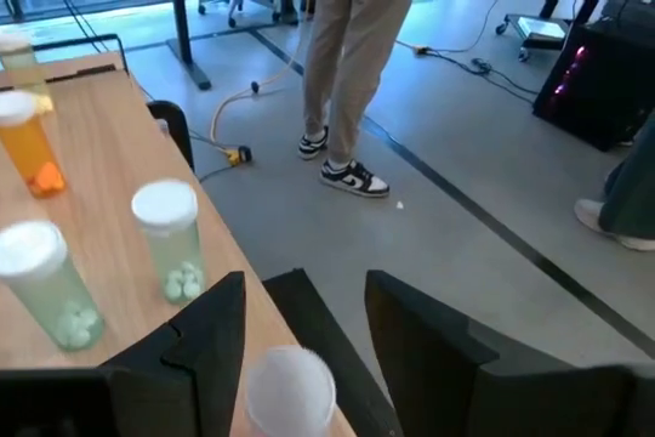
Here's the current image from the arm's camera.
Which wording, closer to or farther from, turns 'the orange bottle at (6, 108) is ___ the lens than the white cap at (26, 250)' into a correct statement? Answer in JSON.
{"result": "farther from"}
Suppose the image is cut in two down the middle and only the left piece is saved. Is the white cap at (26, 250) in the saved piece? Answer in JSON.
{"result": "yes"}
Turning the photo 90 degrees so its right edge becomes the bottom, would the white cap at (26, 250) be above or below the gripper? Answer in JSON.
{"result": "above"}
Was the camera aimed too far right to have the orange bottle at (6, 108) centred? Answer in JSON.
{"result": "yes"}
